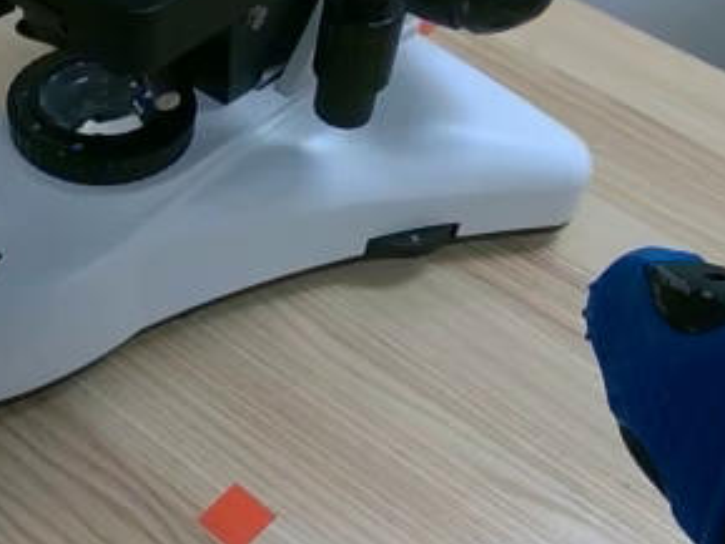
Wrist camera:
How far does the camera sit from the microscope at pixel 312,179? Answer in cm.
37.2 centimeters.
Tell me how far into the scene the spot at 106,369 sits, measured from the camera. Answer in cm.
36.3 centimeters.
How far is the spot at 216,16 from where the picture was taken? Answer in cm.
22.7 centimeters.
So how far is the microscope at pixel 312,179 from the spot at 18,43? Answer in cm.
20.2 centimeters.
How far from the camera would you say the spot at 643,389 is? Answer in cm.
10.9 centimeters.
